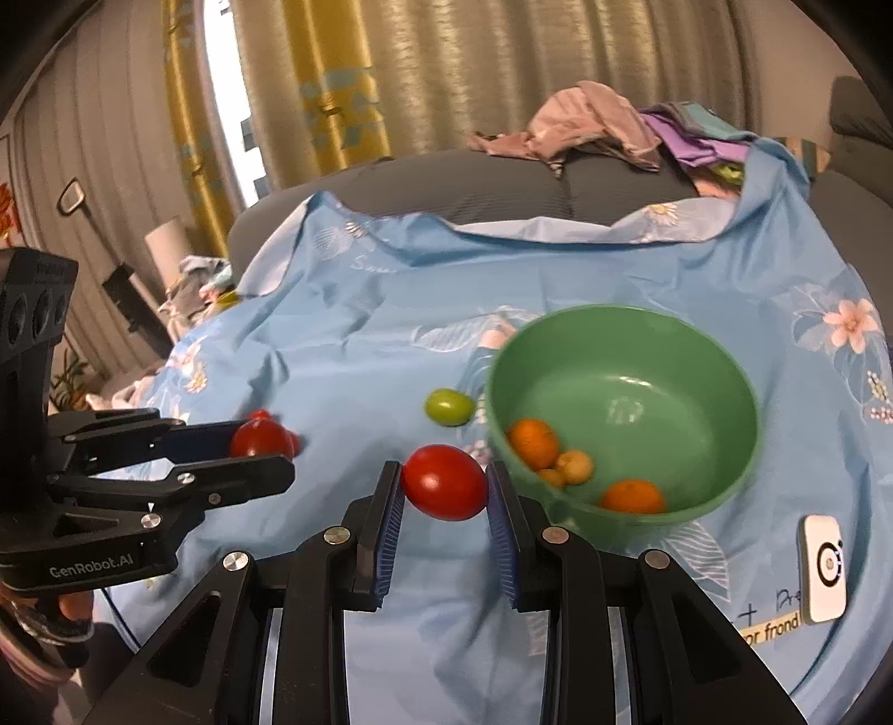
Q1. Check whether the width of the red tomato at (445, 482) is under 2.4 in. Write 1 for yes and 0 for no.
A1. 1

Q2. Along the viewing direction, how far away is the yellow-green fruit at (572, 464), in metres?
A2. The yellow-green fruit at (572, 464) sits about 0.232 m away.

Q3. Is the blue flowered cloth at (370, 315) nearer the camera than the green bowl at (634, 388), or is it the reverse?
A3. It looks like the green bowl is nearer.

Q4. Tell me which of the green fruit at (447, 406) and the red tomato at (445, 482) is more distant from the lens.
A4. That would be the green fruit.

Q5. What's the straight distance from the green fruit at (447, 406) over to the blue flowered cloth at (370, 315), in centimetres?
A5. ~23.1 cm

